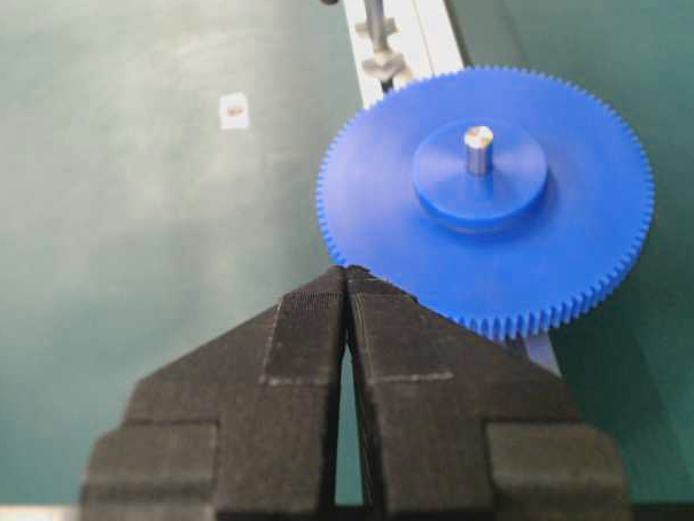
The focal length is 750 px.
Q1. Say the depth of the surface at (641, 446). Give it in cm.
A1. Its depth is about 31.0 centimeters.

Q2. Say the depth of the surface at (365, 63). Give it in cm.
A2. Its depth is about 42.6 centimeters.

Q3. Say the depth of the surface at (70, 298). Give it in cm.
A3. Its depth is about 40.0 centimeters.

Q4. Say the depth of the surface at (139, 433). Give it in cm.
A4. Its depth is about 8.2 centimeters.

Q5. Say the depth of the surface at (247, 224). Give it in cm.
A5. Its depth is about 40.9 centimeters.

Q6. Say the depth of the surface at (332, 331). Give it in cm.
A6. Its depth is about 11.8 centimeters.

